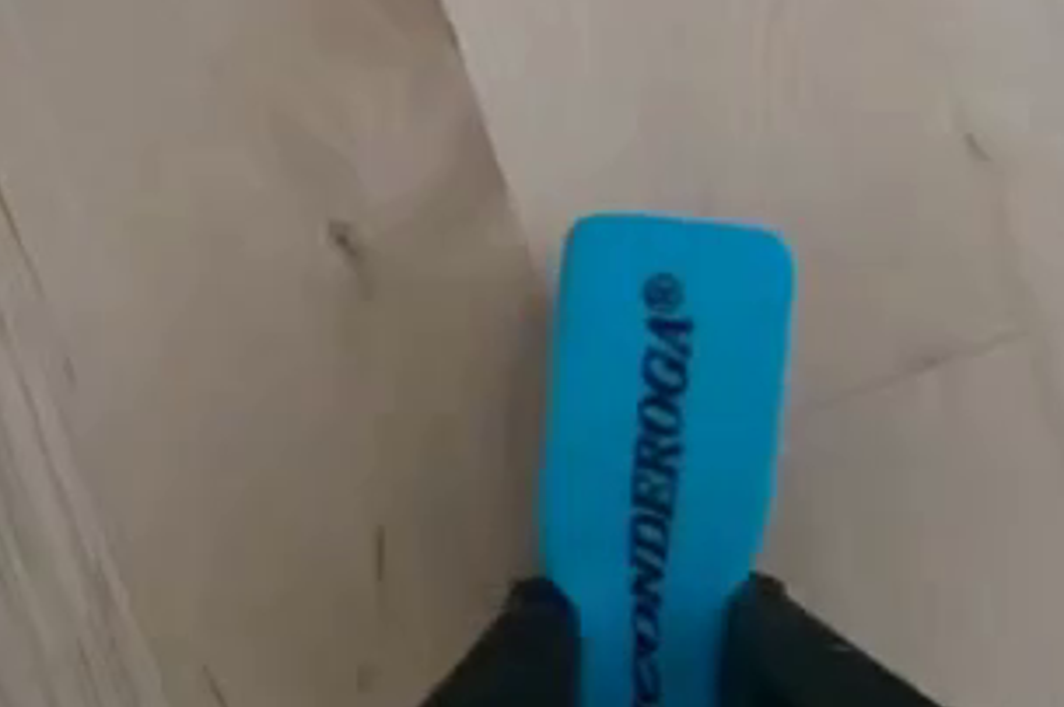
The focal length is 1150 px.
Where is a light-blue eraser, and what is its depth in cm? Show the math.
Pixel: (670, 463)
Edge pixels: (539, 505), (763, 524)
Apparent span = sqrt((763 - 539)^2 + (524 - 505)^2) = 225 px
Physical span: about 1.9 cm
Depth = focal length * physical span / apparent span = 1150 * 1.9 / 225 = 9.7 cm
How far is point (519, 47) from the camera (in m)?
0.10
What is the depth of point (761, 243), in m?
0.10
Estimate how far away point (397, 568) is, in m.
0.11
